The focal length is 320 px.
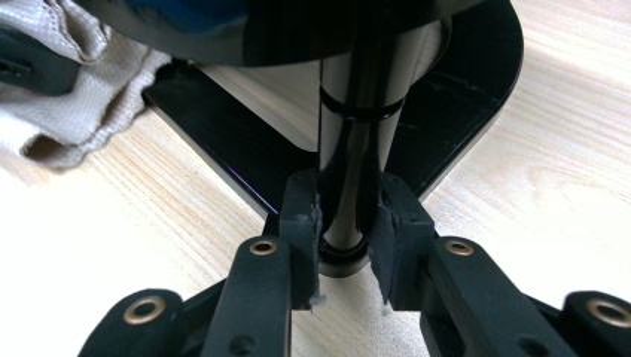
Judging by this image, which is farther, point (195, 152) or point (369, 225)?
point (195, 152)

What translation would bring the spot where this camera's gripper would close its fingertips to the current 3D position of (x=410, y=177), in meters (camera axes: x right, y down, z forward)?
(0.025, -0.007, 0.003)

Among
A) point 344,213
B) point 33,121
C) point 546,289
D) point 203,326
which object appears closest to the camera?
point 203,326

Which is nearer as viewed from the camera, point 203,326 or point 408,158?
point 203,326

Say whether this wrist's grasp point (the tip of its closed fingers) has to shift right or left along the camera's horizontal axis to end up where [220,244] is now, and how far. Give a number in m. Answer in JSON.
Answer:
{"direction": "left", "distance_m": 0.045}

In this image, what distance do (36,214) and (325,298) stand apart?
0.121 meters

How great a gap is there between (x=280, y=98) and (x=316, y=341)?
113mm

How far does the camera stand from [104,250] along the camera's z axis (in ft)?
0.401

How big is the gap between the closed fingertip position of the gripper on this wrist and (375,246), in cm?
3.0

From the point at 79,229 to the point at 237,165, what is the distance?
0.067 meters

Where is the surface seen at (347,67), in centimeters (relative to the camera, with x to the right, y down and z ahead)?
(0.5, -1.8, 5.3)

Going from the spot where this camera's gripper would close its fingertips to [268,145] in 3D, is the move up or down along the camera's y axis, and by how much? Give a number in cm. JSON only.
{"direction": "up", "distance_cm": 2.1}

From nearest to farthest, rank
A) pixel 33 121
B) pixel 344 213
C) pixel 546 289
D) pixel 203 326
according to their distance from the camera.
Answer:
1. pixel 203 326
2. pixel 344 213
3. pixel 546 289
4. pixel 33 121

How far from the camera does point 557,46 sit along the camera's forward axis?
0.191m

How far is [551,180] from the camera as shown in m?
0.138

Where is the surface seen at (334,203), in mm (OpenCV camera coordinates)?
(5, 6, 81)

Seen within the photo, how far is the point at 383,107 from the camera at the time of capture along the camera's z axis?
2.34 inches

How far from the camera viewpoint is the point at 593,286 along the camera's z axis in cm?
11.4

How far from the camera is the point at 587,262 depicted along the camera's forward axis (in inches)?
4.66

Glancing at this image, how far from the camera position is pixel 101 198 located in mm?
135

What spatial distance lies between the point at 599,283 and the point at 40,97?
9.66 inches

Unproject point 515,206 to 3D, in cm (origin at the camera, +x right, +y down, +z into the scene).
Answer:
(8.2, 1.1, 13.2)

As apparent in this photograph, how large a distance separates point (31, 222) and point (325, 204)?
12.5 centimetres

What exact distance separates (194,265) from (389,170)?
7.9 centimetres

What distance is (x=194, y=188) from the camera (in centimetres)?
13.8

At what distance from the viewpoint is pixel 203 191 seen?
0.137 metres

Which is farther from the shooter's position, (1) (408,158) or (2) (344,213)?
(1) (408,158)
